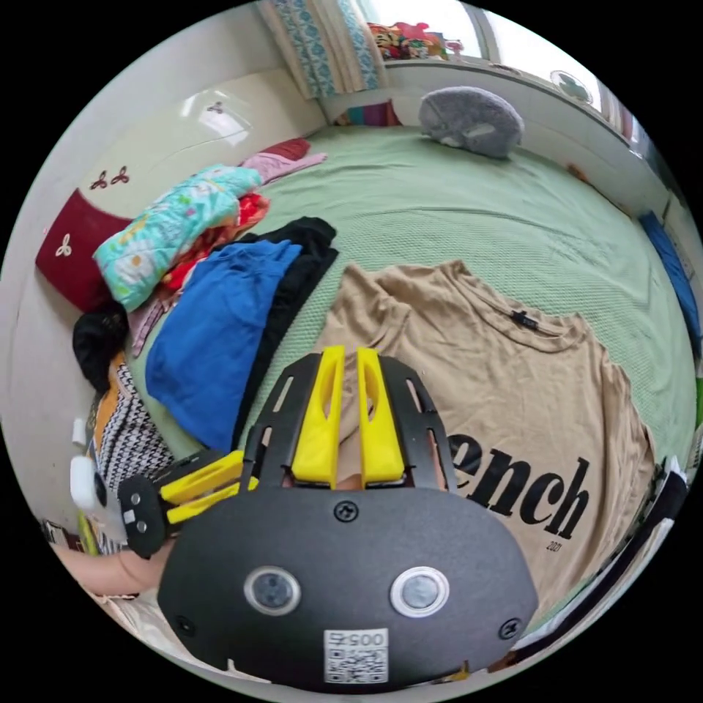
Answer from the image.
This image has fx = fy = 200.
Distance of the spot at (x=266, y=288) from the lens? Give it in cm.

22.9cm

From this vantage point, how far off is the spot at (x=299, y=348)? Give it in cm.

25.6cm

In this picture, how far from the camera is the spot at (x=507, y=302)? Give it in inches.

8.2in

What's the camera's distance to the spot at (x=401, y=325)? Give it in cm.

22.9cm

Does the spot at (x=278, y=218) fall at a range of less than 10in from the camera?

no

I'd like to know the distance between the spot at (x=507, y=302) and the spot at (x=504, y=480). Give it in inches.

8.1in

